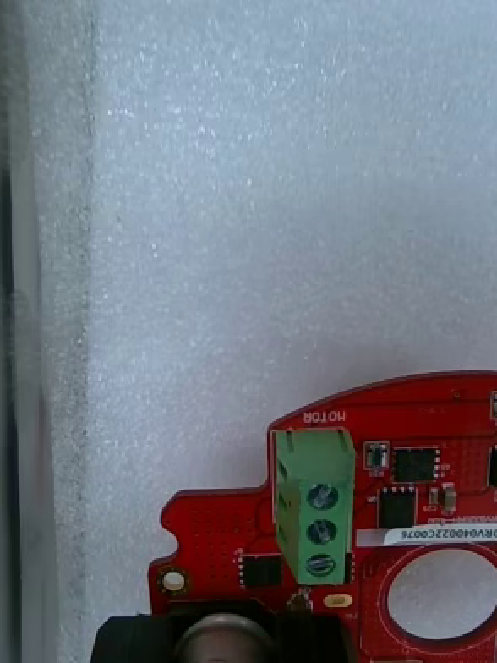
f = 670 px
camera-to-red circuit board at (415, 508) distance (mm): 106
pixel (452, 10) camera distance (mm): 103
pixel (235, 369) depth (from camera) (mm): 120
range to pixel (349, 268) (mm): 116
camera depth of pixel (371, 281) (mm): 117
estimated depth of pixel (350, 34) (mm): 103
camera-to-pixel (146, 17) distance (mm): 99
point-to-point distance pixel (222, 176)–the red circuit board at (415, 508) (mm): 61
